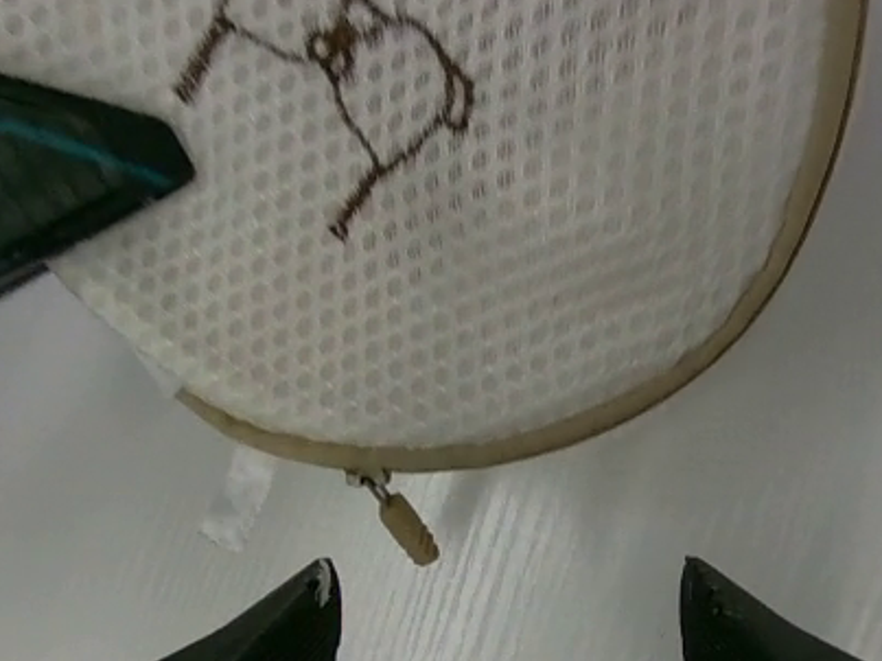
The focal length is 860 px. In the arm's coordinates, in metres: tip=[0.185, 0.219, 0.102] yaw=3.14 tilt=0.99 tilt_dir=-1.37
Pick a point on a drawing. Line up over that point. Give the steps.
Drawing: pixel (357, 31)
Going straight down, the gripper lands at: (604, 567)
Error right in the picture: about -0.019 m
Error up in the picture: about 0.093 m
Picture right, in the arm's axes = (cos(yaw), sin(yaw)) = (cos(3.14), sin(3.14)) = (-1.000, 0.002)
Picture up, in the arm's axes = (-sin(yaw), cos(yaw)) = (-0.002, -1.000)
Move = error right * picture right + error up * picture up = -0.019 * (-1.000, 0.002) + 0.093 * (-0.002, -1.000) = (0.019, -0.093) m
Target = tip + move = (0.185, 0.219) + (0.019, -0.093) = (0.204, 0.126) m
Length of the move = sqrt(0.019^2 + (-0.093)^2) = 0.095 m
Lined up already (within 0.02 m)? 0.095 >= 0.02, so no
